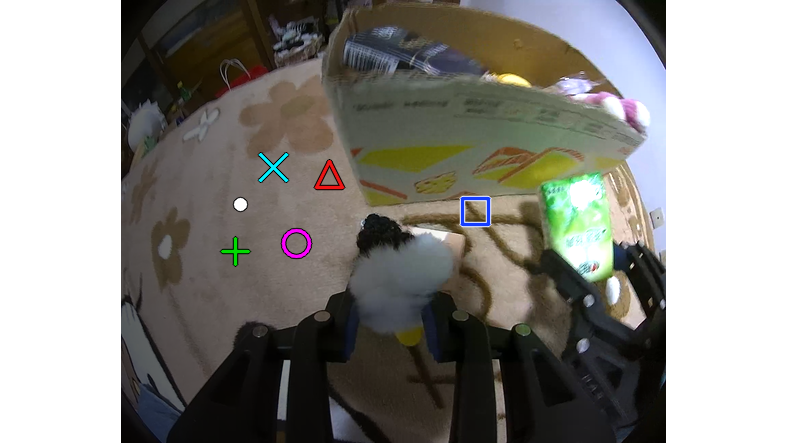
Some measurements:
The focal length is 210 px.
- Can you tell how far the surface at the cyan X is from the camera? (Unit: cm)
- 16.5 cm
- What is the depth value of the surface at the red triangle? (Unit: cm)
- 16.1 cm
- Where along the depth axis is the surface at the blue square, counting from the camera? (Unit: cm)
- 14.9 cm
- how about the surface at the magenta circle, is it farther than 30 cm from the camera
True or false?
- False
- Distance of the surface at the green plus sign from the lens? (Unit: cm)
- 13.8 cm
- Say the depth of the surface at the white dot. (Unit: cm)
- 15.3 cm
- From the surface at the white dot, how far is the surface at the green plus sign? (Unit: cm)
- 4.2 cm
